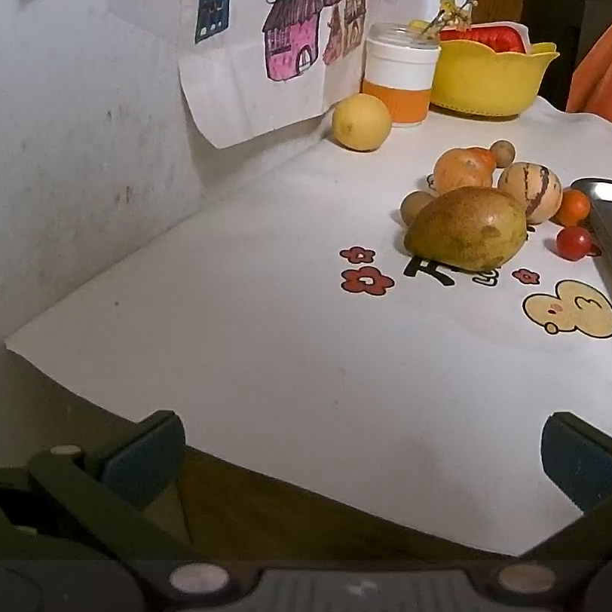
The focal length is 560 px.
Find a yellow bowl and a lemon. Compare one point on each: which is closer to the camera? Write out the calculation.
Yellow bowl: pixel (477, 79), depth ≈ 63.6 cm
Lemon: pixel (359, 117), depth ≈ 50.7 cm
Comparison: 50.7 < 63.6
Closer: lemon
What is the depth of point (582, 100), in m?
0.992
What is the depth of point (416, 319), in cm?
30.3
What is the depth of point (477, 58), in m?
0.614
